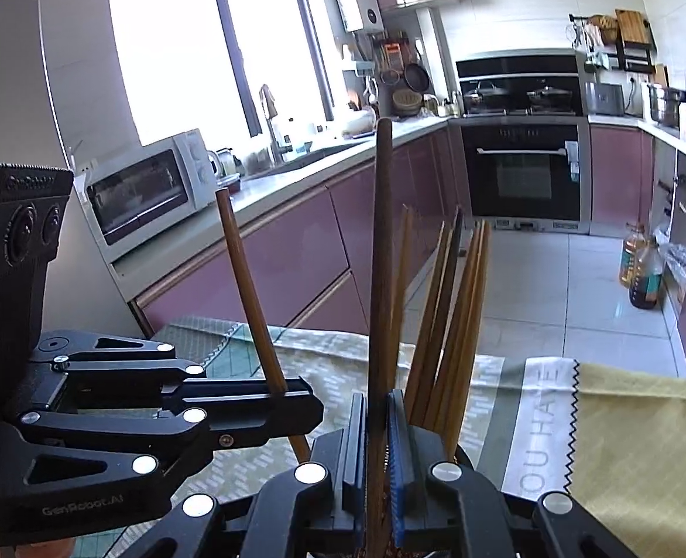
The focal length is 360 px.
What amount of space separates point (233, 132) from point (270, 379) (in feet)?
5.907

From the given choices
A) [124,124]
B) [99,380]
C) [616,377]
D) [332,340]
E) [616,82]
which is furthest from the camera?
[616,82]

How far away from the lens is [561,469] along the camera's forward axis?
201 millimetres

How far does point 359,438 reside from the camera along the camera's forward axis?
9.3 cm

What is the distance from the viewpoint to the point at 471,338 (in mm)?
153

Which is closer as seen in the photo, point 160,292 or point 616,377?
point 616,377

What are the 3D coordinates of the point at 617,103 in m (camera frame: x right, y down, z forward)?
(1.644, -1.155, 1.541)

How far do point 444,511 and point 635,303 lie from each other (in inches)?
72.02

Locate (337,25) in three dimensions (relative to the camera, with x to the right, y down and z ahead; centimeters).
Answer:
(-7.7, -173.5, 201.0)

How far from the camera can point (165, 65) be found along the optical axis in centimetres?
127.0

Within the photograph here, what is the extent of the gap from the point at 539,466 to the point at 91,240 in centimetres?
67.3

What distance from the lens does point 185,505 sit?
0.062 meters

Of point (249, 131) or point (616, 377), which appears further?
point (249, 131)

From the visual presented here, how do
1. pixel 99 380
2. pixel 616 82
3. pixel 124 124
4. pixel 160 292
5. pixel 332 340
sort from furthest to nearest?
1. pixel 616 82
2. pixel 124 124
3. pixel 160 292
4. pixel 332 340
5. pixel 99 380

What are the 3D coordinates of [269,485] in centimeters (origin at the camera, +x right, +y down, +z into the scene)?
(-1.8, 4.6, 7.1)

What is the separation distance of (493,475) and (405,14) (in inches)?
120.26

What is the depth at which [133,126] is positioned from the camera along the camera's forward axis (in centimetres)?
110.3

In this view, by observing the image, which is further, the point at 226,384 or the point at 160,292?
the point at 160,292

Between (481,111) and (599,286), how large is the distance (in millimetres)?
1360

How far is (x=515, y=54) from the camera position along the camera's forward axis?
195.7 centimetres

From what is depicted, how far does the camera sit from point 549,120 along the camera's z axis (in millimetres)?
1769

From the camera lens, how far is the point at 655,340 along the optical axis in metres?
1.078

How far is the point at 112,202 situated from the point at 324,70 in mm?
1896
